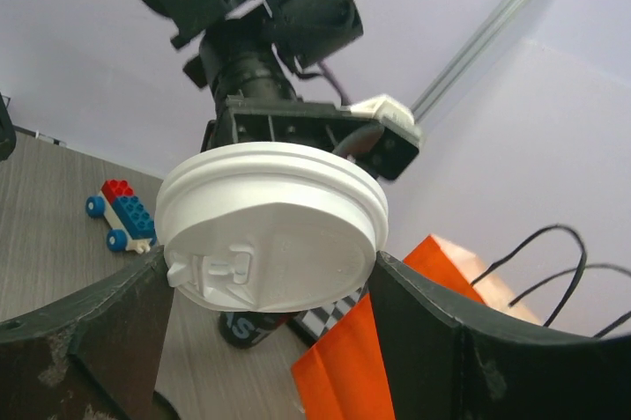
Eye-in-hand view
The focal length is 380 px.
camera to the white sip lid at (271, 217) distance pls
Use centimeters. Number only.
11.3
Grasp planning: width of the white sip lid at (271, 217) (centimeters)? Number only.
7.9
